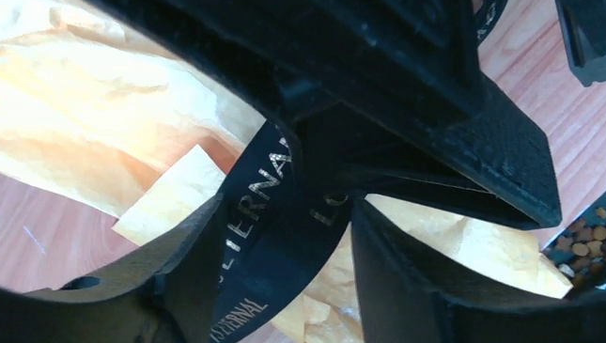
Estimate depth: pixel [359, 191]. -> approximately 131 mm
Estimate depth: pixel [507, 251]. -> approximately 162 mm
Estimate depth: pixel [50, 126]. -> approximately 177 mm
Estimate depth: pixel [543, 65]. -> approximately 185 mm
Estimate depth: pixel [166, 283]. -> approximately 76 mm
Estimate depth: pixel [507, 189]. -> approximately 80 mm
